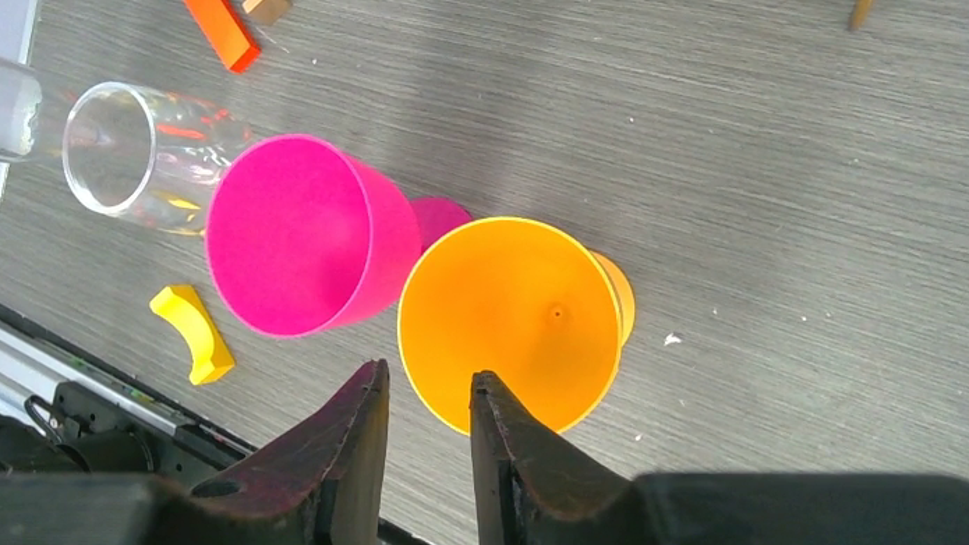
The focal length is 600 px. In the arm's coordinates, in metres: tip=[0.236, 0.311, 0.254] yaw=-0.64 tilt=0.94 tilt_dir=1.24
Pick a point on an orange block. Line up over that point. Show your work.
Orange block: at (244, 55)
Going straight down, the gripper lands at: (583, 342)
Gap right in the picture ≈ -0.240 m
Gap up in the picture ≈ 0.205 m
Picture right, in the arm's axes = (cos(yaw), sin(yaw)) = (cos(-0.64), sin(-0.64)) = (0.802, -0.597)
Picture up, in the arm's axes = (-sin(yaw), cos(yaw)) = (0.597, 0.802)
Move = gap right * picture right + gap up * picture up = -0.240 * (0.802, -0.597) + 0.205 * (0.597, 0.802) = (-0.070, 0.308) m
Goal = tip + move = (0.236, 0.311) + (-0.070, 0.308) = (0.166, 0.619) m
Length of the move = sqrt((-0.070)^2 + 0.308^2) = 0.316 m
Lined up before the move (within 0.02 m)? 0.316 >= 0.02, so no
